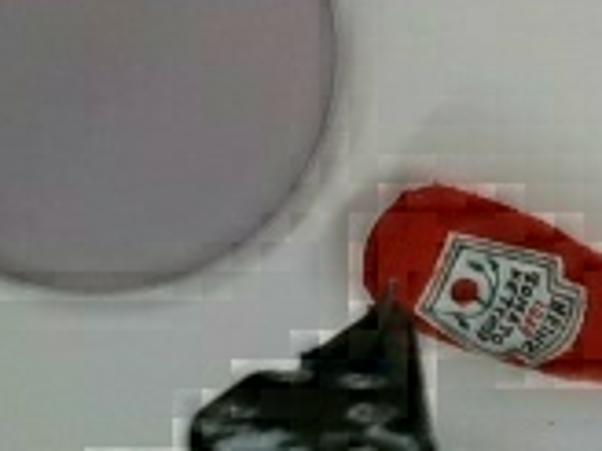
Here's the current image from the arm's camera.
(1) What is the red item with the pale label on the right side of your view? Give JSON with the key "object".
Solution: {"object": "Heinz tomato ketchup bottle"}
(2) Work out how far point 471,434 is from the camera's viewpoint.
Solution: 59.3 cm
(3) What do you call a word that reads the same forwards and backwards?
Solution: A palindrome
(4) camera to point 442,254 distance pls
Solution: 56.0 cm
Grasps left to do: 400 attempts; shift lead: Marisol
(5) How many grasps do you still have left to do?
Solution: 400 attempts
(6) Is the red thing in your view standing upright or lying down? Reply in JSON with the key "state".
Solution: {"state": "lying down"}
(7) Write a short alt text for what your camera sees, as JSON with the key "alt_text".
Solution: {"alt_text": "A red Heinz tomato ketchup bottle lying on a white surface near a large round grey object, with a dark gripper at the bottom"}
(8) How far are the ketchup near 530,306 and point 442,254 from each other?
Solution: 4.9 cm
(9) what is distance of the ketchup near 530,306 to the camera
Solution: 55.3 cm
